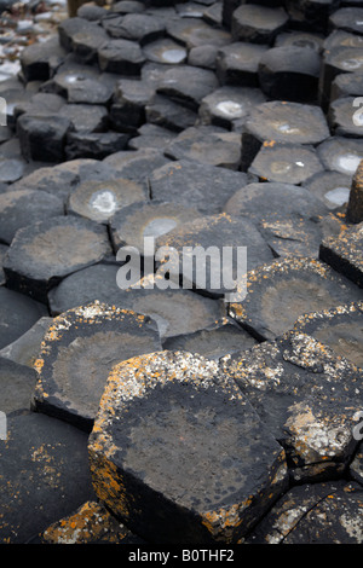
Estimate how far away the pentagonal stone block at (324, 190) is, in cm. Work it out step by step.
Opposite edges: (302, 185), (350, 185)
Real size ≈ 29.5 cm
Apparent size = 350 − 302 = 48 px
Focal length ≈ 600 px
Depth = focal length × real size ÷ apparent size = 600 × 29.5 ÷ 48 = 368.8 cm
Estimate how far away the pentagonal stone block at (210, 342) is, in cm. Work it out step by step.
Opposite edges: (164, 349), (241, 327)
Real size ≈ 33.2 cm
Apparent size = √((241 − 164)² + (349 − 327)²) = 80 px
Depth = focal length × real size ÷ apparent size = 600 × 33.2 ÷ 80 = 249.0 cm
